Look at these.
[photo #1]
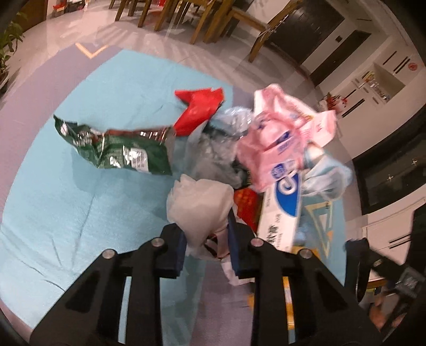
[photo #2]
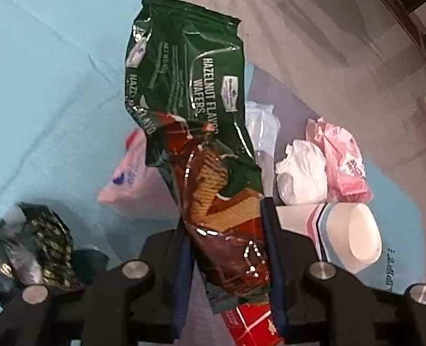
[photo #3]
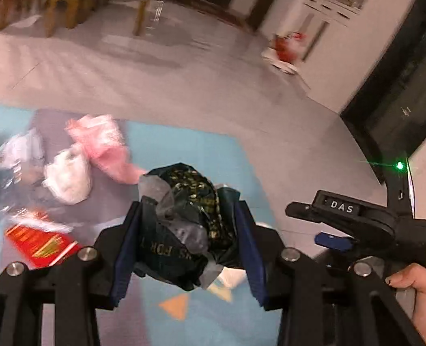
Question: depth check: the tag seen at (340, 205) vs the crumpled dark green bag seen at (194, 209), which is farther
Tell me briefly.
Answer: It's the tag.

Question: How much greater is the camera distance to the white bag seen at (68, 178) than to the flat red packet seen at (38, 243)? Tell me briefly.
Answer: 1.6 in more distance.

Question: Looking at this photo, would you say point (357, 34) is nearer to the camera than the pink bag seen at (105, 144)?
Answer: no

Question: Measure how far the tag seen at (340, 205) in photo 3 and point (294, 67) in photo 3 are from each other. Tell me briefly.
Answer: They're about 98.6 in apart.

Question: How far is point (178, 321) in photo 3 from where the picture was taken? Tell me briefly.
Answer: Looks like 9.7 in.

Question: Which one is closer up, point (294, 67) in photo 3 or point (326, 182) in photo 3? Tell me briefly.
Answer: Looks like point (326, 182) in photo 3.

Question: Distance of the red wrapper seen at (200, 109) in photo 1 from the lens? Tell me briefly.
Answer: It's roughly 7.2 in from the lens.

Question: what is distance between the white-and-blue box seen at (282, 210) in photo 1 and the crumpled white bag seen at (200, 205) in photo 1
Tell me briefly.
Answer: It's about 3.9 in.

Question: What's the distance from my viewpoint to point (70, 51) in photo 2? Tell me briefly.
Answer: Its depth is about 9.6 in.

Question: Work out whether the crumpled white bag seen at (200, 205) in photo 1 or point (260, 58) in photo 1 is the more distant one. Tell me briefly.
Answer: Point (260, 58) in photo 1, it's more distant.

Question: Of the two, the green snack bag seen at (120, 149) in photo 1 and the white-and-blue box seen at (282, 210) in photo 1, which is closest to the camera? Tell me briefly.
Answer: The green snack bag, it seems.

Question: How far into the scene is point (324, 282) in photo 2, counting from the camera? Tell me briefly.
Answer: 2.9 in, roughly.

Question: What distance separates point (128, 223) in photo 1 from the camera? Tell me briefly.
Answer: Approximately 5.5 in.

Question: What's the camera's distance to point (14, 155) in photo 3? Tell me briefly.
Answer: 8.9 in from the camera.

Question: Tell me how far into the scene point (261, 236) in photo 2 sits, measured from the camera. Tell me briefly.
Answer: 4.2 in or so.

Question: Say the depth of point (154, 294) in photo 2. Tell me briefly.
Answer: Its depth is about 3.1 in.

